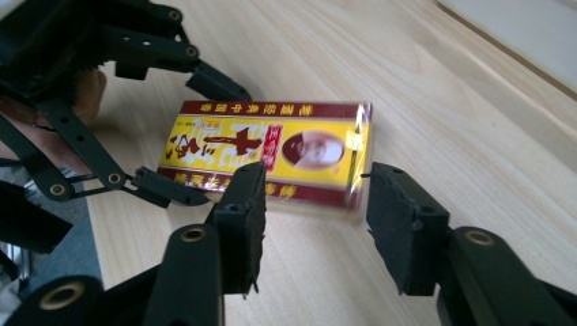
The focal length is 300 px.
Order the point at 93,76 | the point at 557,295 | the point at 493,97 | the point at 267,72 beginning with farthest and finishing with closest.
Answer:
the point at 267,72, the point at 93,76, the point at 493,97, the point at 557,295

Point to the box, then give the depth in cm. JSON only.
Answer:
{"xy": [272, 150], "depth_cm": 15.9}

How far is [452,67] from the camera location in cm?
17.5

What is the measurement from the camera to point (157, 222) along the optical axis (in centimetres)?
19.1

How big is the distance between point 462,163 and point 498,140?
22mm

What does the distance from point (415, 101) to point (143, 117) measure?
0.20m

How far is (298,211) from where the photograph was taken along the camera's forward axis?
0.548 ft

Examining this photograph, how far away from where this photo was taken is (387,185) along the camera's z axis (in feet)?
0.29

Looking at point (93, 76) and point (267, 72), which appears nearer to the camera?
point (93, 76)

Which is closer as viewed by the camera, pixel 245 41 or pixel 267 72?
pixel 267 72

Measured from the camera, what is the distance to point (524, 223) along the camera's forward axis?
0.13 meters

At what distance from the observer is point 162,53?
0.16m

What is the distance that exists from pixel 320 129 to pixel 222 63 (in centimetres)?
12.2

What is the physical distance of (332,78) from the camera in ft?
0.65

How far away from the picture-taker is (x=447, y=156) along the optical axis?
15.5 centimetres

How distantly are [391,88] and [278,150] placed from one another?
82 mm

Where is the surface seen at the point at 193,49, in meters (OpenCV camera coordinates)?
(-0.055, -0.066, 0.172)

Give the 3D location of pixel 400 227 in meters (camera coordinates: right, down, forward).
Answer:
(0.030, 0.017, 0.079)
